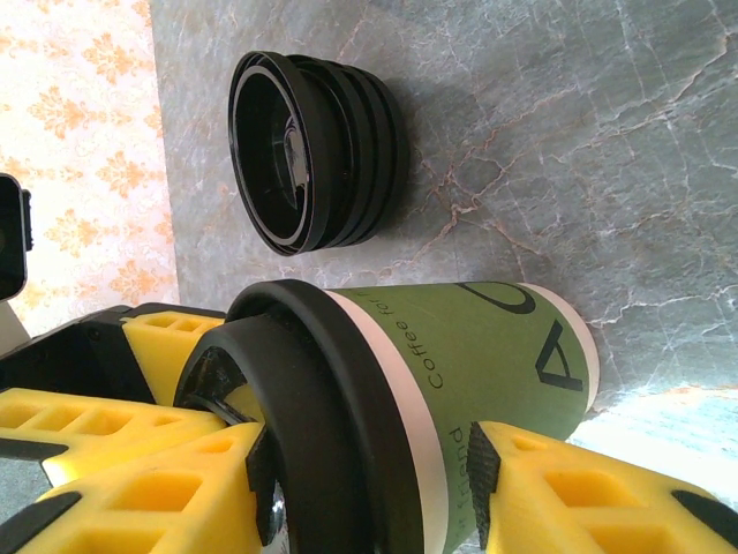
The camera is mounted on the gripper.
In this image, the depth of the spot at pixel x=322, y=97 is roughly 0.18 m.
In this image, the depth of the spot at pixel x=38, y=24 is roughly 0.52 m.
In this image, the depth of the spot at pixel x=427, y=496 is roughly 0.08 m.
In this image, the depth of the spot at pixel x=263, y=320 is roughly 0.10 m.
